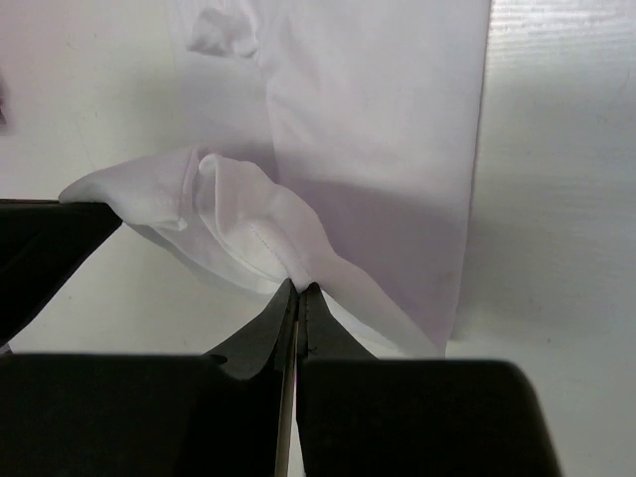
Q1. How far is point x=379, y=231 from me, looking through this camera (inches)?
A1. around 10.4 inches

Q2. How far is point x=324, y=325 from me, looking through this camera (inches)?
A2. around 3.8 inches

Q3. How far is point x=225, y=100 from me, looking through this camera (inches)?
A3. around 11.0 inches

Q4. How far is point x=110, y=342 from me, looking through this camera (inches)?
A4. around 19.7 inches

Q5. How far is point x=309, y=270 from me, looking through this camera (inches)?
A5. around 5.8 inches

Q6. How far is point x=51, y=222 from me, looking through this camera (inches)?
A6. around 7.3 inches

